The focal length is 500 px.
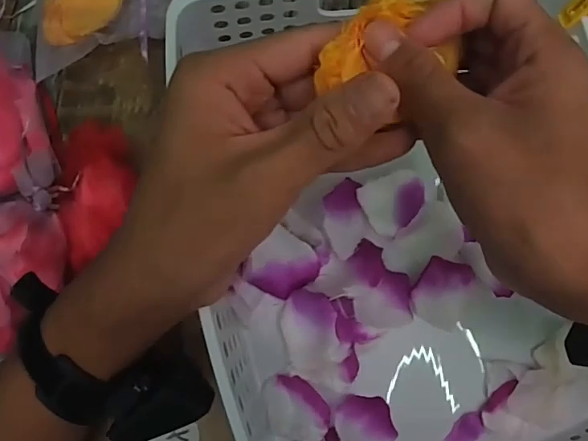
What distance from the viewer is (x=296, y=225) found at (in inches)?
12.20

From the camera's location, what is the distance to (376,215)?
31.2 cm

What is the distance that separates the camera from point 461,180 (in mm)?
164

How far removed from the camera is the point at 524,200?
152 millimetres

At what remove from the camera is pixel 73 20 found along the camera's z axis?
11.99 inches

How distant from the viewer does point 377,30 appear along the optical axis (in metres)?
0.184

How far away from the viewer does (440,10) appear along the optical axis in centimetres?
17.6

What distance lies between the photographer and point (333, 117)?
0.543ft

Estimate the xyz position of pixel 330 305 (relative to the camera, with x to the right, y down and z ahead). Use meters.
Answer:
(0.020, 0.050, 0.287)

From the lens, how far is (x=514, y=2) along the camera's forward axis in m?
0.165
